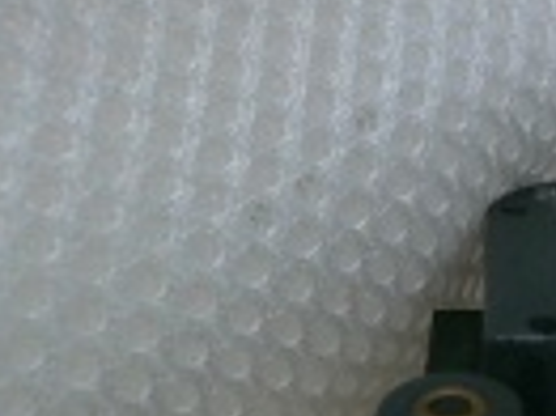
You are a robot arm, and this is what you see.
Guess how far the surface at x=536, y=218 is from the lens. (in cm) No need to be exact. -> 9 centimetres
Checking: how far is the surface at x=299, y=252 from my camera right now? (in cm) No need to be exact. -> 8 centimetres
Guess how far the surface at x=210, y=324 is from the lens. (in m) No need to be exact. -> 0.08 metres
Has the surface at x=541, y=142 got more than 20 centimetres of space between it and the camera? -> No
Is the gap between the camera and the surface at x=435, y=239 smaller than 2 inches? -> No
